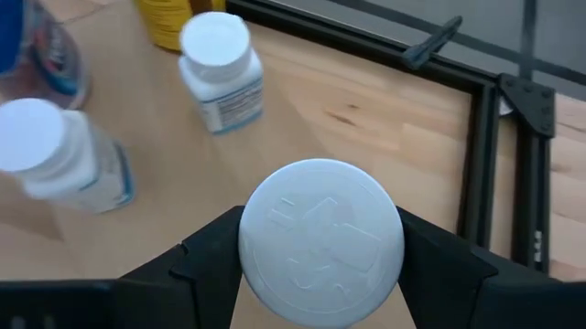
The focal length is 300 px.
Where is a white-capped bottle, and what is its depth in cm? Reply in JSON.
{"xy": [66, 161], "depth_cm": 15.0}
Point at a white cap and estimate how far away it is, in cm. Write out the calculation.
Location: (322, 243)
Edge pixels: (239, 243), (403, 243)
Span in pixels = 403 - 239 = 164 px
True span ~ 4.8 cm
Depth = focal length * true span / span in pixels = 300 * 4.8 / 164 = 8.8 cm
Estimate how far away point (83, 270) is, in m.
0.20
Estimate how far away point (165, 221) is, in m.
0.21
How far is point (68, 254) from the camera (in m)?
0.24
